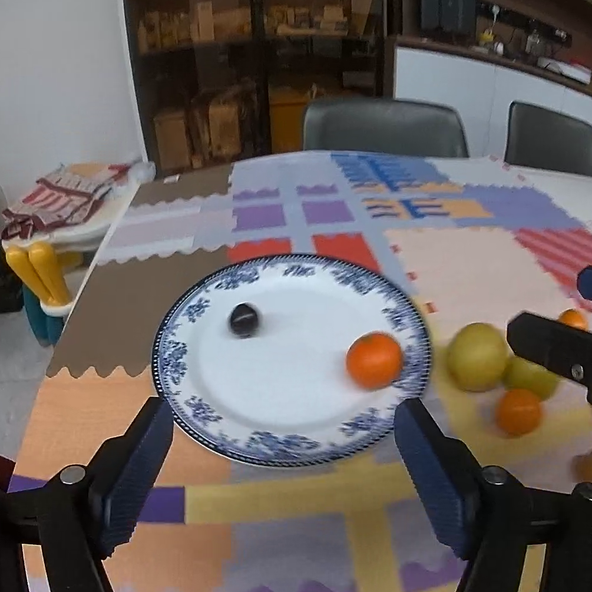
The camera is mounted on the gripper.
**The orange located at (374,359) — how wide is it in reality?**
3.9 cm

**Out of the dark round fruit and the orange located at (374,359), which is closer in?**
The orange

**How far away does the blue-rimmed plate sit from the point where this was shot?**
25.0 cm

